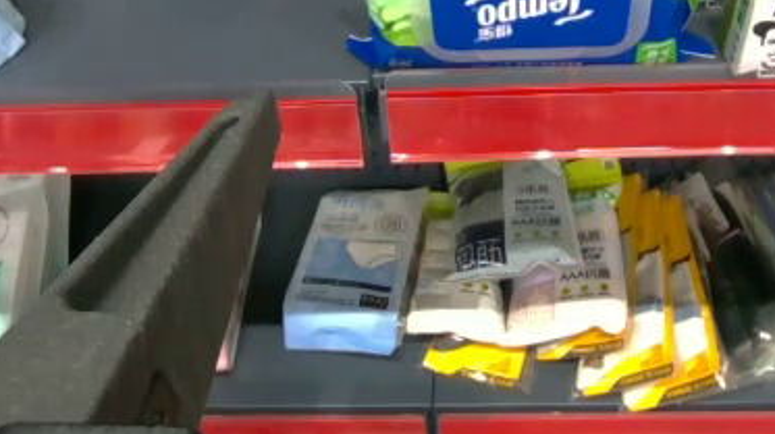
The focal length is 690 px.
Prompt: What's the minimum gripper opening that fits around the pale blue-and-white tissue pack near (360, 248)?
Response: Around 119 millimeters

